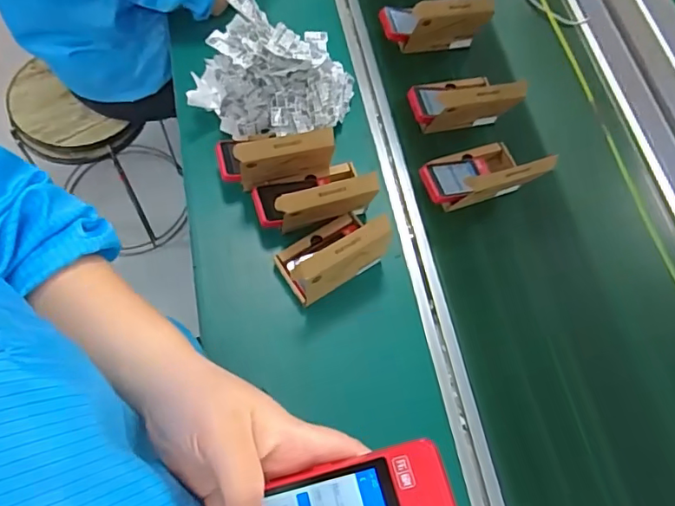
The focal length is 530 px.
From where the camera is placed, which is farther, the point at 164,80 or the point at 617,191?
the point at 164,80

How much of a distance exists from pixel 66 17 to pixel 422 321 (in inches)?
31.54

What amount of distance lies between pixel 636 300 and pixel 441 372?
397mm

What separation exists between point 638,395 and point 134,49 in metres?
1.070

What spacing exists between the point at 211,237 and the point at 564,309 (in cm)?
61.9

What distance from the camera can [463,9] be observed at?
0.854 m

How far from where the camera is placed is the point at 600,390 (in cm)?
88.5

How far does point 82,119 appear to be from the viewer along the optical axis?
1178mm

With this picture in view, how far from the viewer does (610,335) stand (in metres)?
0.896

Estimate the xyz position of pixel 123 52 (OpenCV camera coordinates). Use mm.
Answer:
(-402, -377, 991)

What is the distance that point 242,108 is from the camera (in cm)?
79.6

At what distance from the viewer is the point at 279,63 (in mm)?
700

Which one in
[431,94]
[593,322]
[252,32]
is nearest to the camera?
[252,32]

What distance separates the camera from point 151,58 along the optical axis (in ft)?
3.323

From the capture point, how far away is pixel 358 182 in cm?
67.6

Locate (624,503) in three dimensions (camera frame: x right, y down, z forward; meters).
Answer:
(0.433, 0.379, 0.796)

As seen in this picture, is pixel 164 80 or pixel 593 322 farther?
pixel 164 80

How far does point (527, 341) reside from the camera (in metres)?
0.950

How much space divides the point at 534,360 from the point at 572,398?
3.35 inches

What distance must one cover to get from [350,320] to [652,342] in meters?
0.513

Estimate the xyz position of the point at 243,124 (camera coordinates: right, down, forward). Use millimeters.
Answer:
(-144, -197, 806)

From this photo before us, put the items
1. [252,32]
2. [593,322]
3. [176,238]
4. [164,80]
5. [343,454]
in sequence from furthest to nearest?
[176,238] → [164,80] → [593,322] → [252,32] → [343,454]

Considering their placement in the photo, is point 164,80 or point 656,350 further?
point 164,80
